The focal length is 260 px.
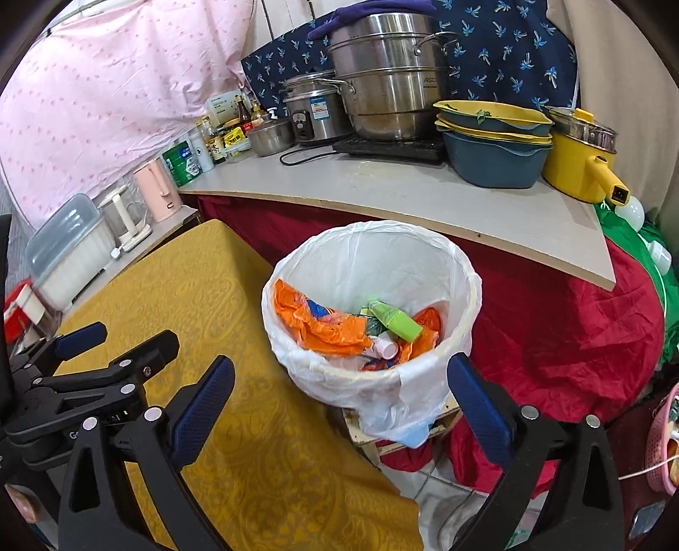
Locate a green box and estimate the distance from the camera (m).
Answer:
[397, 320], 0.308 m

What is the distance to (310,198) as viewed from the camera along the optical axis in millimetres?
471

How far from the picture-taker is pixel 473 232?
31.2 centimetres

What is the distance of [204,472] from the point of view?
0.591ft

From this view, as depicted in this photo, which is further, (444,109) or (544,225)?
(444,109)

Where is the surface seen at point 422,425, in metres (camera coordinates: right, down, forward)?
(0.090, 0.156, 0.252)

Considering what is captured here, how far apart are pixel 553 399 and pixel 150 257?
1087 mm

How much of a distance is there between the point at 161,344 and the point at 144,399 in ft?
0.168

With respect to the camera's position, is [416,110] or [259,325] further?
[416,110]

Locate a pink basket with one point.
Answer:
(662,443)

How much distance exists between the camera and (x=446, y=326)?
340 millimetres

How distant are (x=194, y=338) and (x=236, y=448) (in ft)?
0.562

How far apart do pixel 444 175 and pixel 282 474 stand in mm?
530

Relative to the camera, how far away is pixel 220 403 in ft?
0.303

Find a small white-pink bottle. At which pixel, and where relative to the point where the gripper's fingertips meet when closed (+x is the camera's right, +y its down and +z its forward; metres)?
(384, 344), offset (0.058, 0.044, 0.216)

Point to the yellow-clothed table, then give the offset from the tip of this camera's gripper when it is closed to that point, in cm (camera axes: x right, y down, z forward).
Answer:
(263,458), offset (-7.0, 11.8, 6.1)

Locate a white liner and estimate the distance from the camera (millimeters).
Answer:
[463,293], 285 millimeters

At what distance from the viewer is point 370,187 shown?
46.0 cm

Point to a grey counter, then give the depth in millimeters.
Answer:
[382, 191], 439 millimeters

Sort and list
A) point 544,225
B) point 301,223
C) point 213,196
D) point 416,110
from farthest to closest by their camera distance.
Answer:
point 213,196, point 301,223, point 416,110, point 544,225

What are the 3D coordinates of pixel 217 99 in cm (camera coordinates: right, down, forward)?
(-61.9, -93.2, 97.0)

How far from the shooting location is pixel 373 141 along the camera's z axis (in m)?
0.553

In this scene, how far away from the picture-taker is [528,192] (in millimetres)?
370
